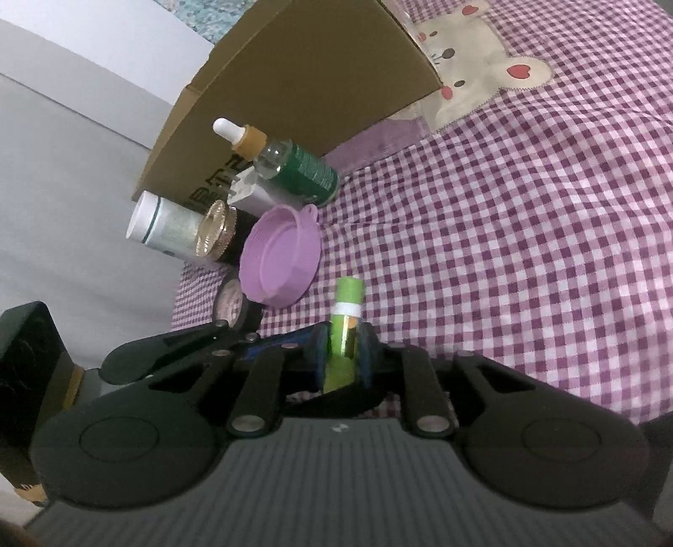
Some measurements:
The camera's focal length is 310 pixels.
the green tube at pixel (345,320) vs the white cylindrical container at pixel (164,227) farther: The white cylindrical container.
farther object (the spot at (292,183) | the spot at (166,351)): The spot at (292,183).
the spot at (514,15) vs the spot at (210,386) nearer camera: The spot at (210,386).
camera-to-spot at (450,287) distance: 0.152 metres.
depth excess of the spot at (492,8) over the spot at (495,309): 0.051 metres.
